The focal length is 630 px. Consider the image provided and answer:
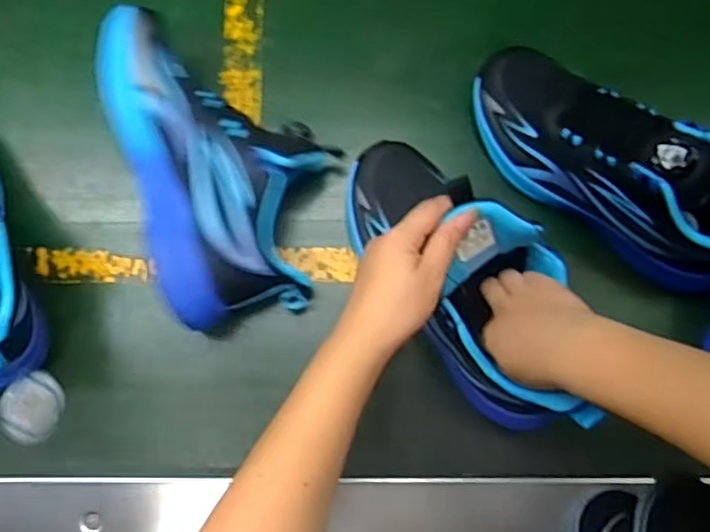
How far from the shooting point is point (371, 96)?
58.4 cm

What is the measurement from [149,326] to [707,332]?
0.491 meters

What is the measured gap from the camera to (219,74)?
1.933 ft

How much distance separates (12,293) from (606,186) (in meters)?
0.462

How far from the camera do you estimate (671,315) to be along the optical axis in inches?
24.68

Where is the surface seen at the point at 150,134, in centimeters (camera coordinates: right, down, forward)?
(-15.8, -10.2, 48.2)

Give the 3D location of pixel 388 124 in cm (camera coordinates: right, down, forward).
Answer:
(3.1, -13.3, 58.7)

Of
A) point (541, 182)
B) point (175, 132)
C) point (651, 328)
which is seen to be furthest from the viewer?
point (651, 328)

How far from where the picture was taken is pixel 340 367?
1.218 ft

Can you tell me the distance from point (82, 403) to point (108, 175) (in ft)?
0.681

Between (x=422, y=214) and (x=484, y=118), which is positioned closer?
(x=422, y=214)

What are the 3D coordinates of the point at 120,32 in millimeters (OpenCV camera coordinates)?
(-183, -182, 484)

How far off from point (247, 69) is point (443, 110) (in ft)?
0.621

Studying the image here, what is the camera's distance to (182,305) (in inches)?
18.76

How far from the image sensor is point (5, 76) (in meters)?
0.601

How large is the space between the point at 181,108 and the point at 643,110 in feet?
1.179

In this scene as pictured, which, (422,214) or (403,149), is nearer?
(422,214)

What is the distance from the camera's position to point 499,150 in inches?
21.85

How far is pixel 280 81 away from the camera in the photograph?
59.1 cm

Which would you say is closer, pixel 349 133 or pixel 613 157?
pixel 613 157

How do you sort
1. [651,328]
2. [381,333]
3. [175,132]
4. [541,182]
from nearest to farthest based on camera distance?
1. [381,333]
2. [175,132]
3. [541,182]
4. [651,328]

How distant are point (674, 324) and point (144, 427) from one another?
50.7 centimetres

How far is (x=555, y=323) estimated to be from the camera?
0.412 m
